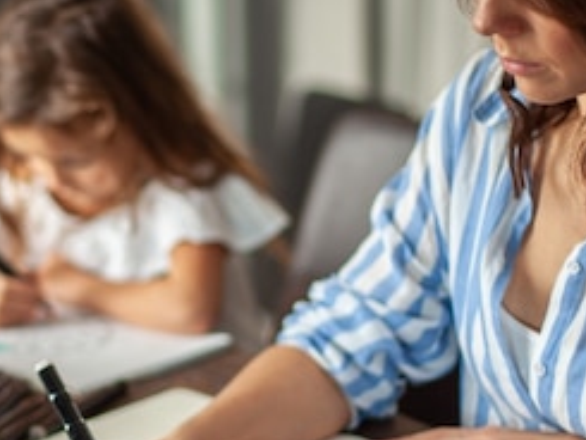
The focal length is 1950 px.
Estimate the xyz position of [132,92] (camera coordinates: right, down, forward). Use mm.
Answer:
(-179, -143, 2174)

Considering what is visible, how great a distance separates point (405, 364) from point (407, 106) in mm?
1913

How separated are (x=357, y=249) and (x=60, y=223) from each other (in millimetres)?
444

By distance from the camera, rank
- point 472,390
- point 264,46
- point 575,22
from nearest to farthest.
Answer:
point 575,22, point 472,390, point 264,46

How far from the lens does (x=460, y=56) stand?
339 cm

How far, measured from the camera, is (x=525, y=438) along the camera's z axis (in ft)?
4.99

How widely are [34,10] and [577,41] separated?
93cm

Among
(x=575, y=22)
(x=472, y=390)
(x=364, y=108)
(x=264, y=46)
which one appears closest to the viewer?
(x=575, y=22)

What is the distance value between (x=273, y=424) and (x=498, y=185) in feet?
0.91

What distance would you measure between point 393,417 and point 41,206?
0.71 m

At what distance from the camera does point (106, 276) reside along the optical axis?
7.18ft

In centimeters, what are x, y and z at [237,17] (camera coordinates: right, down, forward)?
(-11, -40, 384)

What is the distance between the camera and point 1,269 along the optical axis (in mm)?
2086

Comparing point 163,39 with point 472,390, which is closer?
point 472,390

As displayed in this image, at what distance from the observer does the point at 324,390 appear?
1.63 m

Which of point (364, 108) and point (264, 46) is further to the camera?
point (264, 46)

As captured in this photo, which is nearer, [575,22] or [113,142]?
[575,22]

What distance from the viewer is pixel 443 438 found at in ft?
5.10

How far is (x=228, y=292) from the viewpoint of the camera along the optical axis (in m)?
2.32

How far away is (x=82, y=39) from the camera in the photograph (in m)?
2.16

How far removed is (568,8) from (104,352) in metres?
0.65

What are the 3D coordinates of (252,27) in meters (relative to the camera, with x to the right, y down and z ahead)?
(-0.08, -0.37, 3.81)

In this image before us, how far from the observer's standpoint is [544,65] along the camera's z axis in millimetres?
1447
